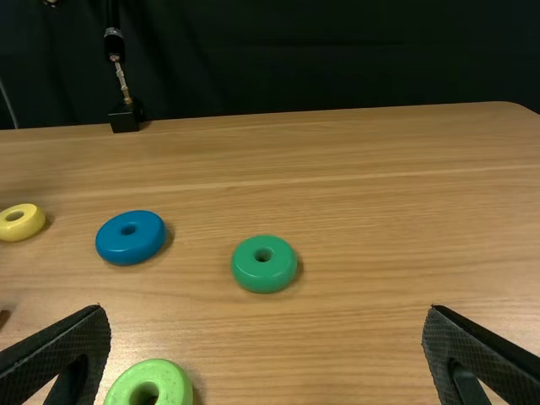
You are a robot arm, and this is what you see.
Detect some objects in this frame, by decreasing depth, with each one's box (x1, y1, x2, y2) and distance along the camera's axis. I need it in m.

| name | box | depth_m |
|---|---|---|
| yellow ring | [0, 203, 46, 242] | 0.344 |
| blue ring | [95, 210, 165, 265] | 0.316 |
| dark green ring | [231, 235, 297, 293] | 0.278 |
| light green ring | [104, 359, 193, 405] | 0.204 |

